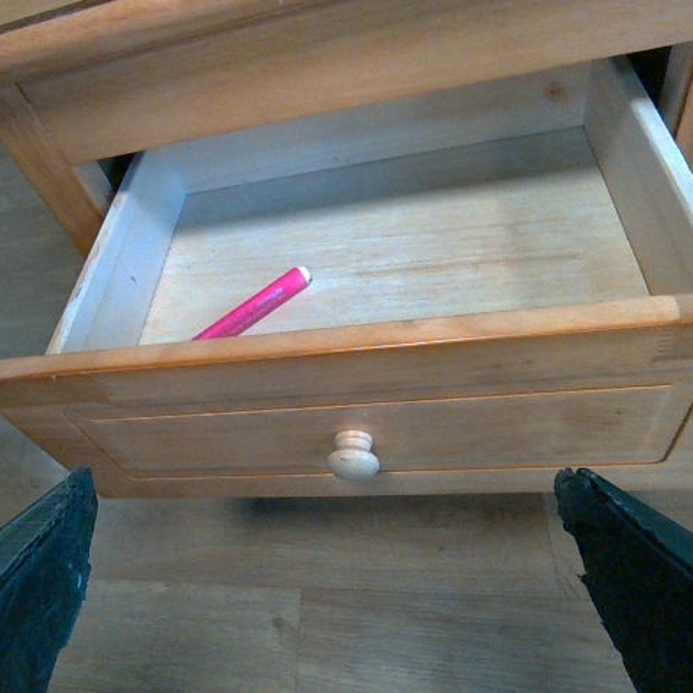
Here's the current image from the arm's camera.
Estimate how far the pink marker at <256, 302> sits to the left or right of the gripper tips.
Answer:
2.1 centimeters left
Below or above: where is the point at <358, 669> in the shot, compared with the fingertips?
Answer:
below
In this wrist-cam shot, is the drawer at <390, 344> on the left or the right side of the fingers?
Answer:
right
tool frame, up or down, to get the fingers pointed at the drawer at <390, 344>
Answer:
down
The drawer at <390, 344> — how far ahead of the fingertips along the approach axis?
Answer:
11.8 centimeters
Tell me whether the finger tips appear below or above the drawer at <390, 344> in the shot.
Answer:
below
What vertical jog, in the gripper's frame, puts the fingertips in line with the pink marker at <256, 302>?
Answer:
9.9 centimeters down
